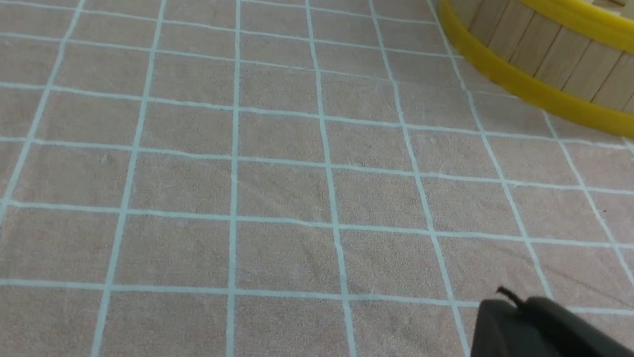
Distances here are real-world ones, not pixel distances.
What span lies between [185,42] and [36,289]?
0.594 feet

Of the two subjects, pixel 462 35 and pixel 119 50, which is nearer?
pixel 119 50

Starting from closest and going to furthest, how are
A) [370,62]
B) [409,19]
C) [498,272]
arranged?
[498,272] → [370,62] → [409,19]

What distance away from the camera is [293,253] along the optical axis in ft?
0.828

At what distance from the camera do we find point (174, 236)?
9.65 inches

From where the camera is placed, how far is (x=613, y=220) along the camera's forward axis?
310mm

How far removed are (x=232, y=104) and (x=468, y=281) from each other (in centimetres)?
15.1

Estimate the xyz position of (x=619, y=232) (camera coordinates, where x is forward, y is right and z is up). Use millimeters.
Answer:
(305, 152, -28)

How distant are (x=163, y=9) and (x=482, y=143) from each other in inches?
8.25

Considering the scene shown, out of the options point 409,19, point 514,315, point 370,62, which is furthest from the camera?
point 409,19

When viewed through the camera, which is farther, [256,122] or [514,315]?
[256,122]

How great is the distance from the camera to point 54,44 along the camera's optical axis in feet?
1.047

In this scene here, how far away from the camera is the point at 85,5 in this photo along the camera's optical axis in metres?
0.352

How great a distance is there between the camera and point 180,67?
327 millimetres

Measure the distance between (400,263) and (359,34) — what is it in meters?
0.188

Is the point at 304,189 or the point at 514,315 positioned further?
the point at 304,189

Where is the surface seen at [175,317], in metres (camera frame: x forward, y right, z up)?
(0.219, -0.054, -0.053)

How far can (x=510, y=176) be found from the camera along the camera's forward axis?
31.9 centimetres

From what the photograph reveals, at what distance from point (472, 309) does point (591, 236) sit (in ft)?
0.289

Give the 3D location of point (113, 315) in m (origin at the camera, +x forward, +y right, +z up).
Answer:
(0.214, -0.076, -0.051)

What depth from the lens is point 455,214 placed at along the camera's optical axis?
29.0cm

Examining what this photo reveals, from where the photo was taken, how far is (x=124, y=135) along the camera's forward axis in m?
0.281

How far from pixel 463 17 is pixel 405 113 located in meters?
0.097
